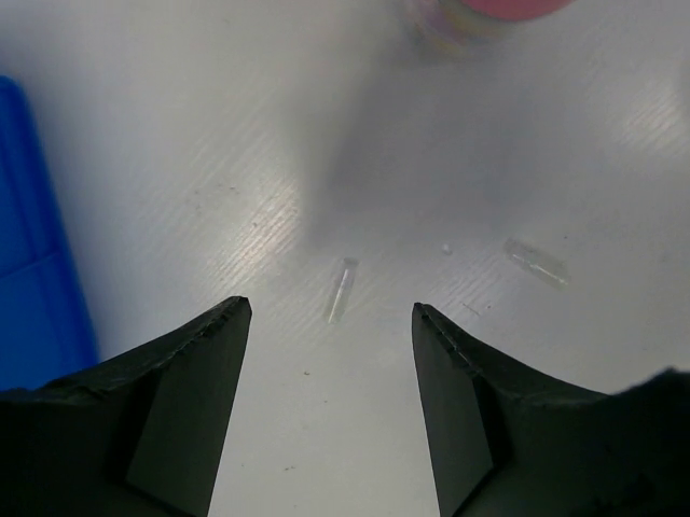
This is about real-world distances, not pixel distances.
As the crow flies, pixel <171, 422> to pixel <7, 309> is 15.7 centimetres.
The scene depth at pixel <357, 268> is 22.6 centimetres.
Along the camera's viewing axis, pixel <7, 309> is 18.9 centimetres out.
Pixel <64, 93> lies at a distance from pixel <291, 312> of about 15.8 centimetres.
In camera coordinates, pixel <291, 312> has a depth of 23.8 centimetres.
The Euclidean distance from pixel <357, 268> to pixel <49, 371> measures 16.6 centimetres.
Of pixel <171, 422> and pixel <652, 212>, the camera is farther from pixel <652, 212>.
